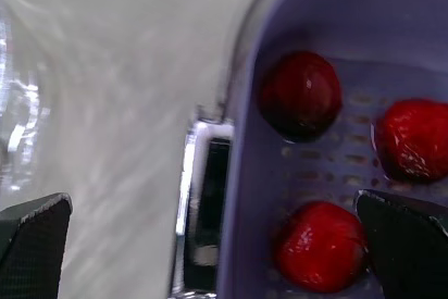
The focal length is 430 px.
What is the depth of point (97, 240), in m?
0.17
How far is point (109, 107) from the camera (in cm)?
17.4
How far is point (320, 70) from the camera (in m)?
0.14
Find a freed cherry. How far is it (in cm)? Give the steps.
Location: (300, 97)
Edge pixels: (272, 125), (331, 66)
Size in pixels = √((331 - 272)² + (125 - 66)²) = 83 px
Actual size ≈ 2.9 cm
Distance = focal length × actual size / size in pixels = 430 × 2.9 / 83 = 15.0 cm
